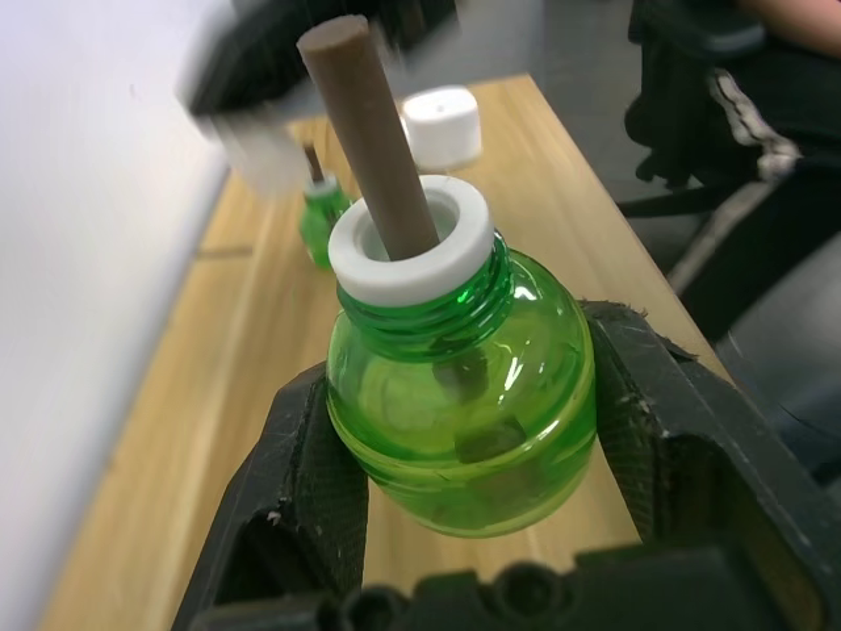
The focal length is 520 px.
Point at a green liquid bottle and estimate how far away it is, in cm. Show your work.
Pixel: (325, 197)
Endpoints: (308, 253), (334, 177)
Apparent size = sqrt((334 - 308)**2 + (253 - 177)**2) = 80 px
True size ~ 5.1 cm
Depth = focal length * true size / apparent size = 520 * 5.1 / 80 = 33.1 cm
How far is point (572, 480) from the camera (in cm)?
8.5
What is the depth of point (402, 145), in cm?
6.5
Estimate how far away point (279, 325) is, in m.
0.29
